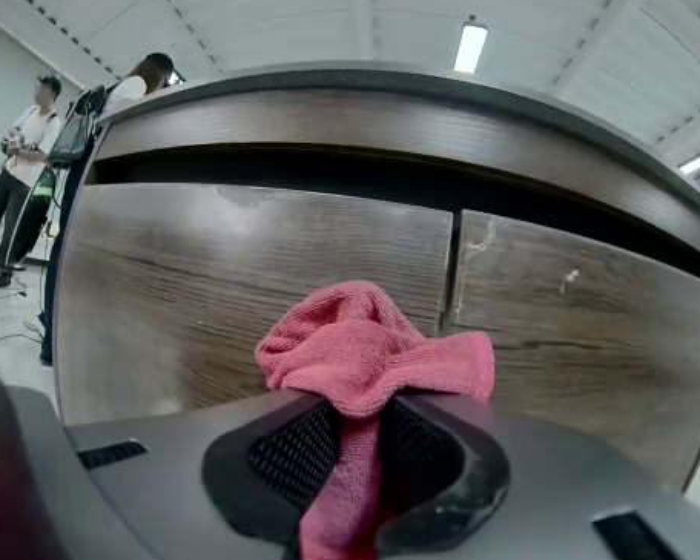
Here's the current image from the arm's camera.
### Depth to the spot at x=536, y=77, please. Roughly is fine.
1.3 m

### Depth to the spot at x=275, y=60, please. Roughly is fine.
1.8 m

### Depth to the spot at x=235, y=65, please. Roughly is fine.
1.9 m

### Depth to the spot at x=358, y=57, please. Roughly is fine.
1.7 m

### Depth to the spot at x=231, y=69, please. Roughly is fine.
2.0 m

### Depth to the spot at x=189, y=77, please. Roughly is fine.
2.0 m

### What's the distance between the spot at x=189, y=77 and the spot at x=536, y=77? Roughly is fine.
3.9 m

